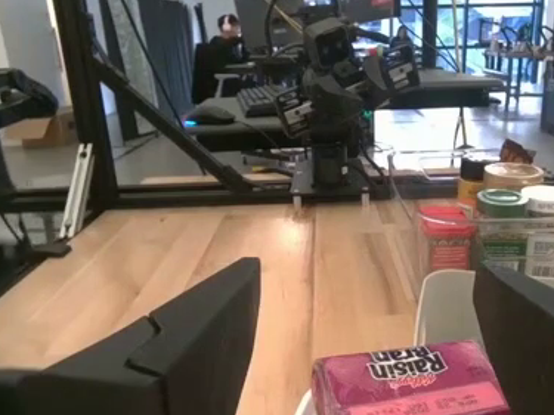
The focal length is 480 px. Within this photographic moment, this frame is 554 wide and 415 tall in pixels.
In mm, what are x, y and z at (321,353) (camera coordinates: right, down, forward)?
(38, 122, 401)

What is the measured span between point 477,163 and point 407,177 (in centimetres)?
28.1

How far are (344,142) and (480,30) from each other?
14.563ft

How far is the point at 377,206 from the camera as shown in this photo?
0.72 meters

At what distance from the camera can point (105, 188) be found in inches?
30.94

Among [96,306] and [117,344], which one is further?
[96,306]

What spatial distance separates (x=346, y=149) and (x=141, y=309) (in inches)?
16.20

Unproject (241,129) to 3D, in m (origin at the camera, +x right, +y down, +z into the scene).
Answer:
(-0.077, -0.178, 1.103)

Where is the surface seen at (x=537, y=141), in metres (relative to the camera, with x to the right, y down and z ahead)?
(2.577, -0.657, 4.467)

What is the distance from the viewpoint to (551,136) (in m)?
4.62

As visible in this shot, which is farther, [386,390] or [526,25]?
[526,25]

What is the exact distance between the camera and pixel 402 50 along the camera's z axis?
0.58 metres

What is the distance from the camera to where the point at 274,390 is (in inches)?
14.37

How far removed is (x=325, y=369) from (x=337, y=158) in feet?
1.94

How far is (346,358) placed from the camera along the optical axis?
0.19 m

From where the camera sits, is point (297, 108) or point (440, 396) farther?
point (297, 108)

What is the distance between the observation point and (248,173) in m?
0.94

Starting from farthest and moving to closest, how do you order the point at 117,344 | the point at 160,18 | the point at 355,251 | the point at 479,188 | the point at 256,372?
1. the point at 160,18
2. the point at 355,251
3. the point at 479,188
4. the point at 256,372
5. the point at 117,344

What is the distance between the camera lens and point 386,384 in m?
0.17

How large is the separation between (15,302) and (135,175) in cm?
64.0

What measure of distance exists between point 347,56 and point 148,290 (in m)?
0.36

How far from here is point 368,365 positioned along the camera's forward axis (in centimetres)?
18.5

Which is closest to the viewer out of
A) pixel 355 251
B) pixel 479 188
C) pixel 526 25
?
pixel 479 188
